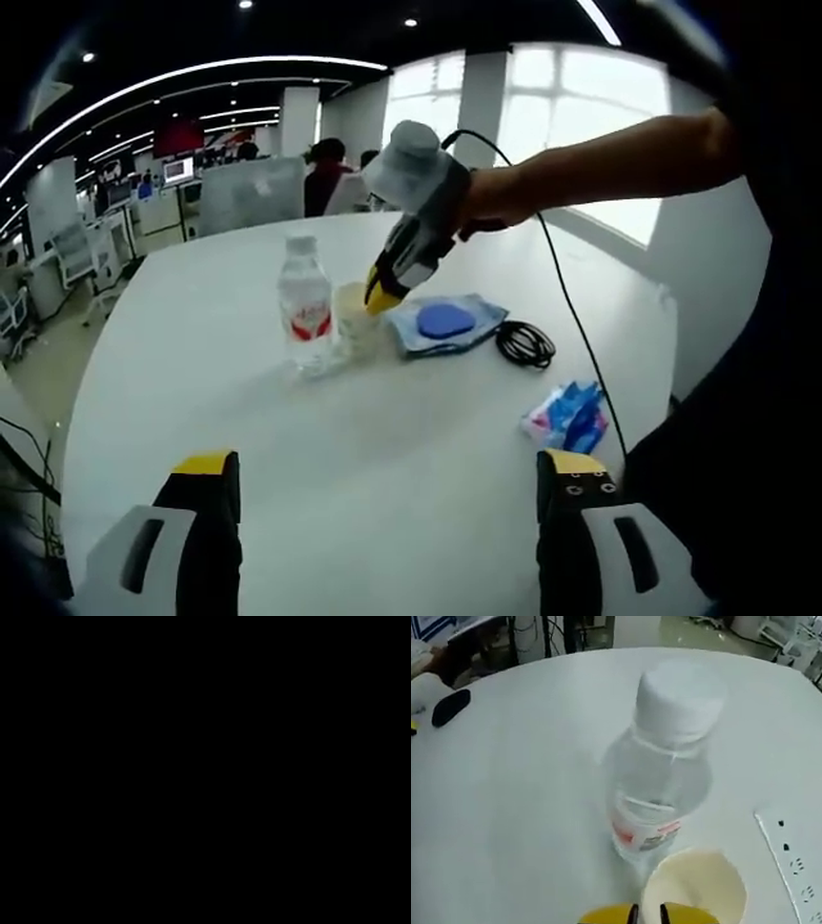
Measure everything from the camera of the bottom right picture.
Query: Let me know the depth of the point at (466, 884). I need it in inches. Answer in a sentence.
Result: It's about 7.5 inches away.
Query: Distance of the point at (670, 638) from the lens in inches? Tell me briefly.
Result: About 96.4 inches from the camera.
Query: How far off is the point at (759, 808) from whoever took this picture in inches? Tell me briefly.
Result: About 9.9 inches.
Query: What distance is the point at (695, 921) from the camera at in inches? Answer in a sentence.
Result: The camera is 2.9 inches from the point at (695, 921).
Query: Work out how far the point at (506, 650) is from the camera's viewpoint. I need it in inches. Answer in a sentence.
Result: The depth is 85.4 inches.
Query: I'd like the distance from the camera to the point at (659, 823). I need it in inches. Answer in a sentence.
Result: It's 5.1 inches away.
